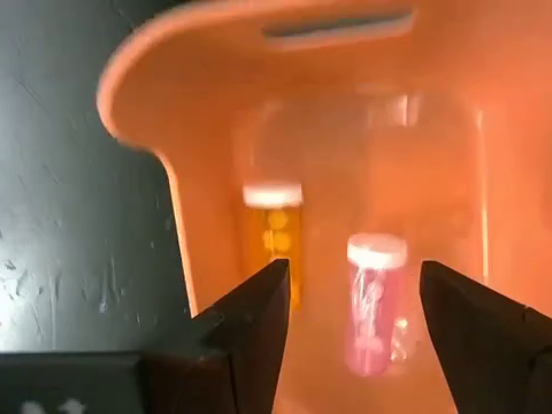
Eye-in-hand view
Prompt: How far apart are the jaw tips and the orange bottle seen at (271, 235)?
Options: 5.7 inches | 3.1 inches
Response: 3.1 inches

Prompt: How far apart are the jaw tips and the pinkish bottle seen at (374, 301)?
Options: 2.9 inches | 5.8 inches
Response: 2.9 inches

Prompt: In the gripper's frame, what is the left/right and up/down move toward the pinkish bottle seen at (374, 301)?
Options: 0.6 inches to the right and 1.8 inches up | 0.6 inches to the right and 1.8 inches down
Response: 0.6 inches to the right and 1.8 inches down

